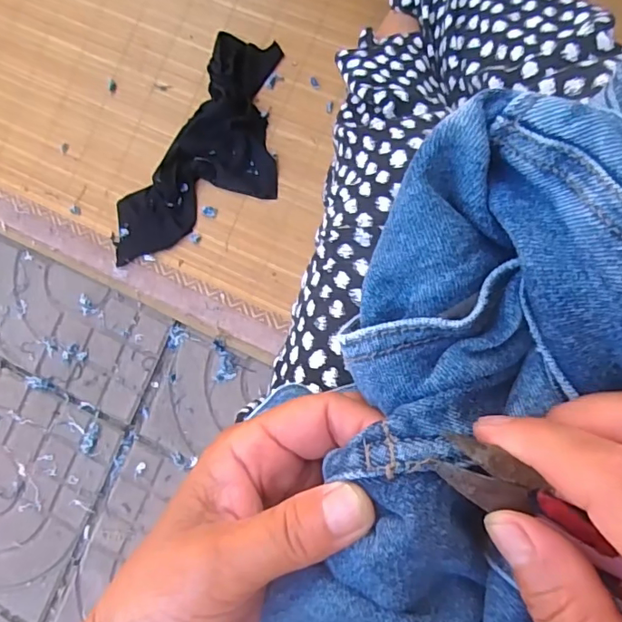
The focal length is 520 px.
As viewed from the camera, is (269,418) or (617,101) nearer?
(269,418)

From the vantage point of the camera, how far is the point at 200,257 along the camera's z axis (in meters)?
0.67

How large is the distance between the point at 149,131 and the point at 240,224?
177mm

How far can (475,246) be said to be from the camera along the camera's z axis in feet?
0.57

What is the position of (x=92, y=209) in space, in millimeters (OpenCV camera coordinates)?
(-295, -136, 693)

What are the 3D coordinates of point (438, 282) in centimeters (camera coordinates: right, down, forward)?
(4.3, -1.0, 17.2)

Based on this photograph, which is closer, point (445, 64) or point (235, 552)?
point (235, 552)

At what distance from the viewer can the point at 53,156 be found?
698 millimetres

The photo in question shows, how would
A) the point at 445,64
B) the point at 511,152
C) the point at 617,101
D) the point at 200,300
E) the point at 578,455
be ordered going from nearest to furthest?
the point at 578,455 < the point at 511,152 < the point at 617,101 < the point at 445,64 < the point at 200,300

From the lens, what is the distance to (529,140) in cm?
15.4

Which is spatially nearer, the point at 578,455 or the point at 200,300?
the point at 578,455

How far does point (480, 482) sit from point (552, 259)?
0.07 m

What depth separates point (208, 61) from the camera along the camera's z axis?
66.3cm

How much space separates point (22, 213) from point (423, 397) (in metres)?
0.71

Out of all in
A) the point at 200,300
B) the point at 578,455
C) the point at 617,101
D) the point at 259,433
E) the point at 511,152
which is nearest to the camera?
the point at 578,455

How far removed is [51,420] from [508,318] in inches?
26.94

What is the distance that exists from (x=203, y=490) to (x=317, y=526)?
0.153 feet

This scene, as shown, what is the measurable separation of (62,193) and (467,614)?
706 mm

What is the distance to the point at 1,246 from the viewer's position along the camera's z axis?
28.11 inches

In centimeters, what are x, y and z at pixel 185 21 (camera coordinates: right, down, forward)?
(-16.6, -38.3, 68.2)

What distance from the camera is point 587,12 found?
34.3 cm

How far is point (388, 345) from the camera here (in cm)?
17.6

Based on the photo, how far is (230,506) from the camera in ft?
0.60
